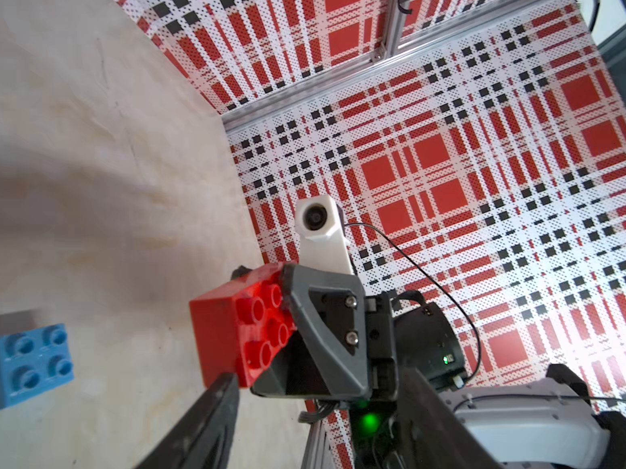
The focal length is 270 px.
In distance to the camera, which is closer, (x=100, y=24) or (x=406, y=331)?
(x=406, y=331)

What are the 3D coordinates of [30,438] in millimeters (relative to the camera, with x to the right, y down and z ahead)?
(-150, 102, 148)

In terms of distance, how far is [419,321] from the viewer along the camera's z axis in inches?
9.64

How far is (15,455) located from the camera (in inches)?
5.52

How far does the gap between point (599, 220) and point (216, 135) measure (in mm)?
893

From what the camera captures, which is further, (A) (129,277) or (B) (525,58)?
(B) (525,58)

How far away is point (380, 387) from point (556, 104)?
32.57 inches

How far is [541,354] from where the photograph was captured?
2.029 ft

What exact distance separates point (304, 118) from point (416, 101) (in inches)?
11.45

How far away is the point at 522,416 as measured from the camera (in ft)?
0.88

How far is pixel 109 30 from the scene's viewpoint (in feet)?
1.10

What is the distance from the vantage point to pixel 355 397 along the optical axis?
5.86 inches

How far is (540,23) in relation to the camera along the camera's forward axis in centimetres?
66.6

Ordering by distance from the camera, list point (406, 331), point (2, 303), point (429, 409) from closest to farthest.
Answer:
point (429, 409) < point (2, 303) < point (406, 331)

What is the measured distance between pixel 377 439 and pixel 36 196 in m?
0.32

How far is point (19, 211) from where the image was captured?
177mm

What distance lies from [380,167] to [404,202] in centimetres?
10.2

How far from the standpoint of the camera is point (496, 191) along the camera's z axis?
65.3 cm

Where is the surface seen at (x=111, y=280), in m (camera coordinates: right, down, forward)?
(-0.166, 0.036, 0.227)

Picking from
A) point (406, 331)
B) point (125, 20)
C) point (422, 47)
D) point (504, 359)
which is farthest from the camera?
point (422, 47)

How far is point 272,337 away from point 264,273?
28mm

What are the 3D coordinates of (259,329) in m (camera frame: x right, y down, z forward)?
(-0.022, 0.036, 0.111)
